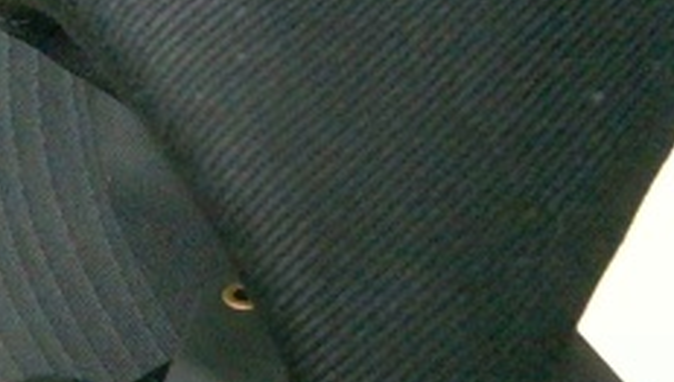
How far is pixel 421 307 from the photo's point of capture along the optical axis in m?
0.063

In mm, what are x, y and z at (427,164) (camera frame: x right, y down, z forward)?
(9, -3, 63)

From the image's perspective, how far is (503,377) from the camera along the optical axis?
0.213 feet

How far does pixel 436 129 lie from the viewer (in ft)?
0.208

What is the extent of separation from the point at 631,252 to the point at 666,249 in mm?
27

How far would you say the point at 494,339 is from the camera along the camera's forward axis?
64mm

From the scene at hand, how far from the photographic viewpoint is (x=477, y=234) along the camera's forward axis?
63 millimetres

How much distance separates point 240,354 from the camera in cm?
7.4

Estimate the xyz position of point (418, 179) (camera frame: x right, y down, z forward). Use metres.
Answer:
(0.008, -0.001, 0.063)

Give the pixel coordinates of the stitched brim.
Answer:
[18,225]

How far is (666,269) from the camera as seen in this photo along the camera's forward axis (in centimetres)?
46.4

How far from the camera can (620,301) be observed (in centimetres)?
44.9

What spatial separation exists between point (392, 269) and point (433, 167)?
0.035 ft
